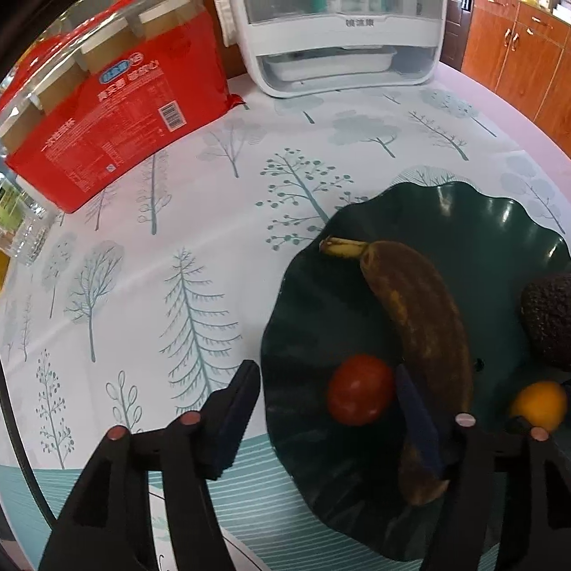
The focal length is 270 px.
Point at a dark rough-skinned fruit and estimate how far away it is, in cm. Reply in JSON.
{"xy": [554, 310], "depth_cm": 11.0}
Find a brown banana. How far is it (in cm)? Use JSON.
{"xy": [405, 282], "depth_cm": 12.8}
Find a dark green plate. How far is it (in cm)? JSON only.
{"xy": [486, 248], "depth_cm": 16.0}
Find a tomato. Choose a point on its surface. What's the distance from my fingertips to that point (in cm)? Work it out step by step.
Where the fingertips would meet: at (324, 368), depth ≈ 13.1 cm
Tomato: at (361, 387), depth ≈ 11.8 cm
Ahead = object depth - fingertip depth = 11.8 - 13.1 = -1.3 cm
Right of the fingertips ≈ 1.7 cm
Down from the fingertips ≈ 0.6 cm
Straight-line distance = √(ahead² + right² + down²) = √((-1.3)² + 1.7² + 0.6²) = 2.2 cm
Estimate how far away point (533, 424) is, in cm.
9.0
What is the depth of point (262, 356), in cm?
12.9
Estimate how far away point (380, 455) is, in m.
0.120
